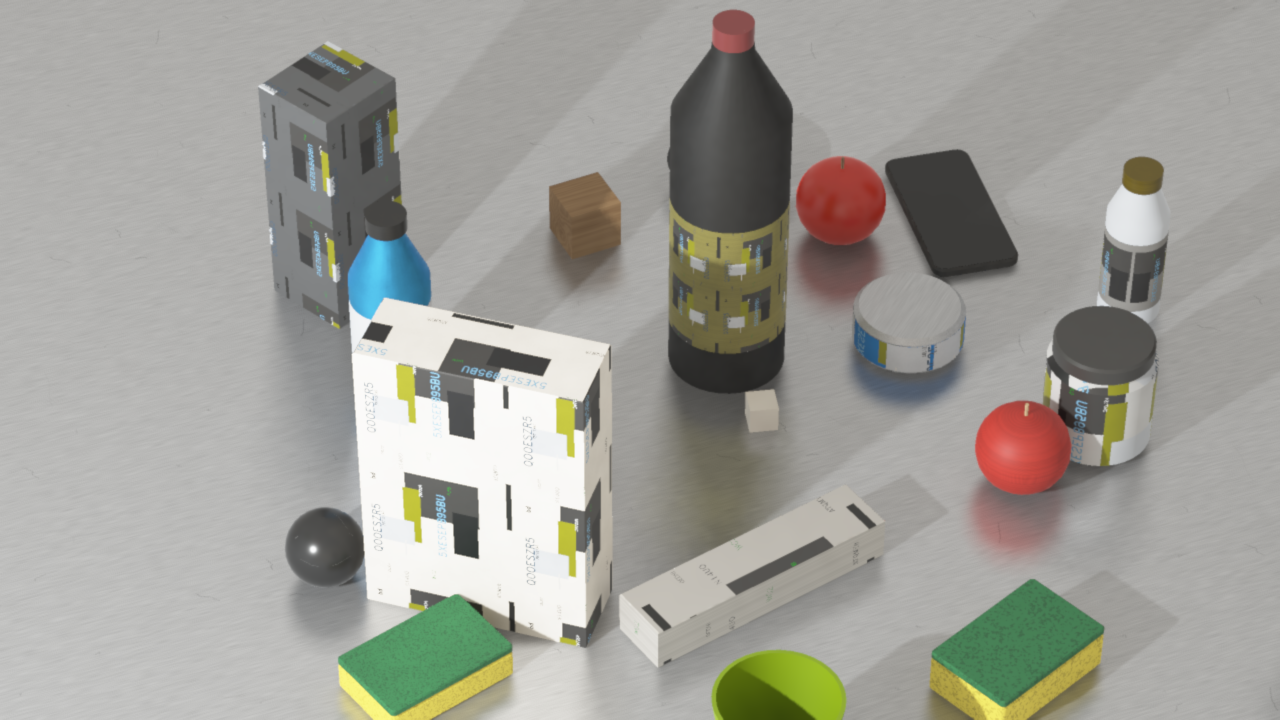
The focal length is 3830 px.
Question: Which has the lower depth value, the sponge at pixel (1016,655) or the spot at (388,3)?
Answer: The sponge at pixel (1016,655)

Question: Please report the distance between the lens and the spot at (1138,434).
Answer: 2.79 metres

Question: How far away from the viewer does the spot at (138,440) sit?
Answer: 2.82 metres

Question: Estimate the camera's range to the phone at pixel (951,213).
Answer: 3.01 metres

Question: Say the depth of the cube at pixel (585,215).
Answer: 2.95 metres

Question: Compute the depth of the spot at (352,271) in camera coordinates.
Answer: 2.75 metres

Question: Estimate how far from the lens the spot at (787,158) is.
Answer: 2.74 metres

